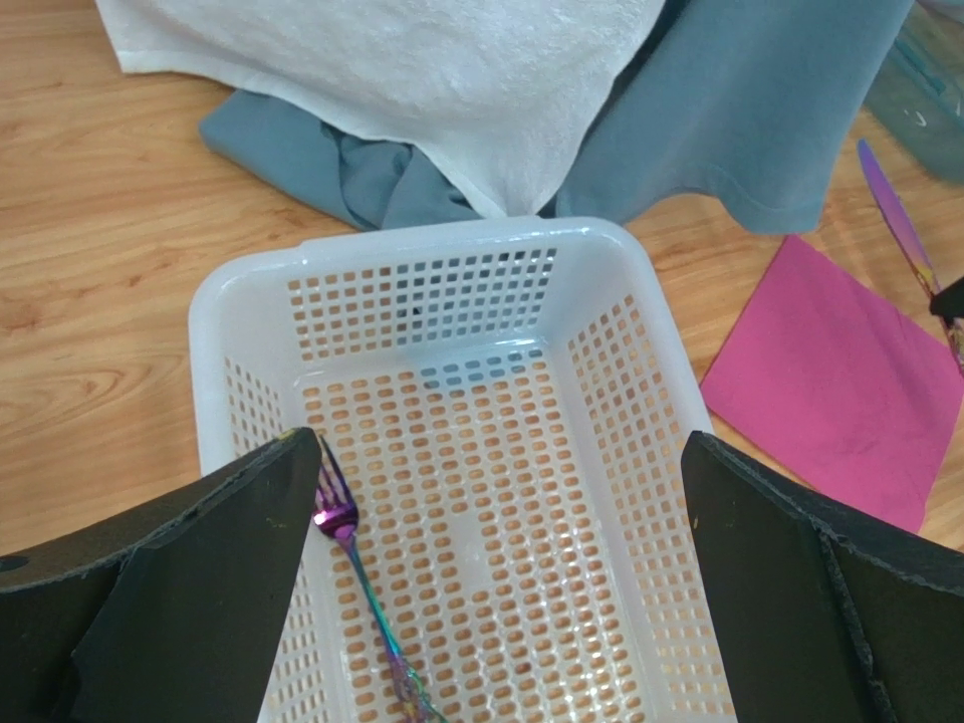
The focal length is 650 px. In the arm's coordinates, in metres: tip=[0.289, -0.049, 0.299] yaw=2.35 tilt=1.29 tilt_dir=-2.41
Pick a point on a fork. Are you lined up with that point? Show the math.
Fork: pixel (335, 518)
Where the gripper would land if lowered straight down: (413, 575)
Offset right in the picture ≈ -0.050 m
Offset up in the picture ≈ 0.032 m
Picture right, in the arm's axes = (cos(yaw), sin(yaw)) = (cos(2.35), sin(2.35)) = (-0.703, 0.711)
Picture up, in the arm's axes = (-sin(yaw), cos(yaw)) = (-0.711, -0.703)
Move = offset right × picture right + offset up × picture up = -0.050 × (-0.703, 0.711) + 0.032 × (-0.711, -0.703) = (0.012, -0.058) m
Target = tip + move = (0.289, -0.049) + (0.012, -0.058) = (0.301, -0.107) m
Length of the move = √(0.012² + (-0.058)²) = 0.059 m
Lined up (within 0.02 m)? 0.059 ≥ 0.02, so no
